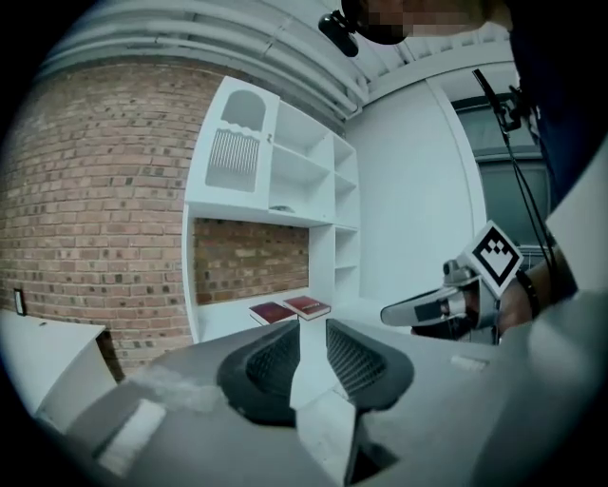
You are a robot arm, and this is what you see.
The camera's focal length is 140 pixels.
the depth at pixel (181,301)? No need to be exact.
56 cm
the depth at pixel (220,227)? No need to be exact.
70 cm
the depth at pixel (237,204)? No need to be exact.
47 cm
